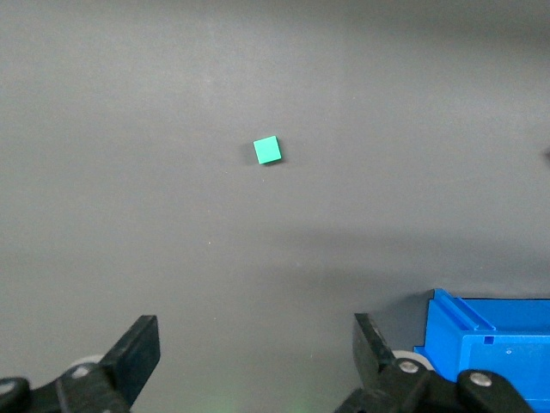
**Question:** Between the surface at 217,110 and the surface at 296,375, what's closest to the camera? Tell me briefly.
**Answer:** The surface at 217,110 is the nearer one.

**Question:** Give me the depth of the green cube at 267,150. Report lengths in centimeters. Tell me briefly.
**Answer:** The camera is 52.2 cm from the green cube at 267,150.

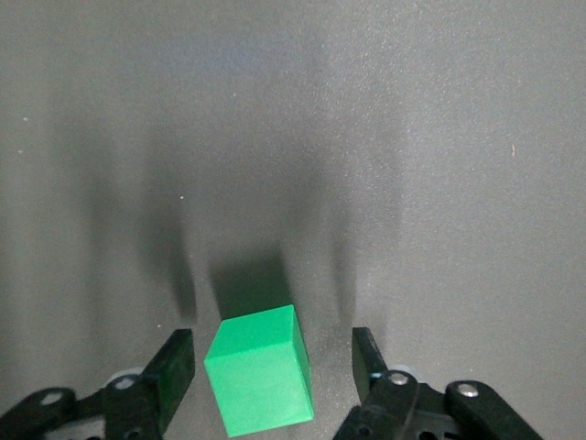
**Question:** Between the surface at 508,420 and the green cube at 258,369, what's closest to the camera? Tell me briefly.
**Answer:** The surface at 508,420 is the nearer one.

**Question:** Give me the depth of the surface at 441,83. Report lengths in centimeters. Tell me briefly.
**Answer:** The camera is 14.7 cm from the surface at 441,83.

